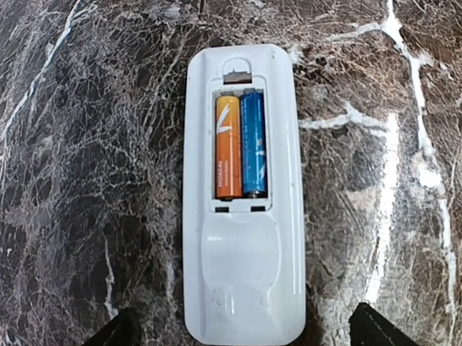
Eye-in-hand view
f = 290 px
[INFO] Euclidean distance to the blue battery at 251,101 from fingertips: 86 millimeters
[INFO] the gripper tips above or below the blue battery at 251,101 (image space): below
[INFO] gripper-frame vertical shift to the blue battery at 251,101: up by 65 millimeters
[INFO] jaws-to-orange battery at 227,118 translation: left by 8 millimeters / up by 59 millimeters / forward by 54 millimeters
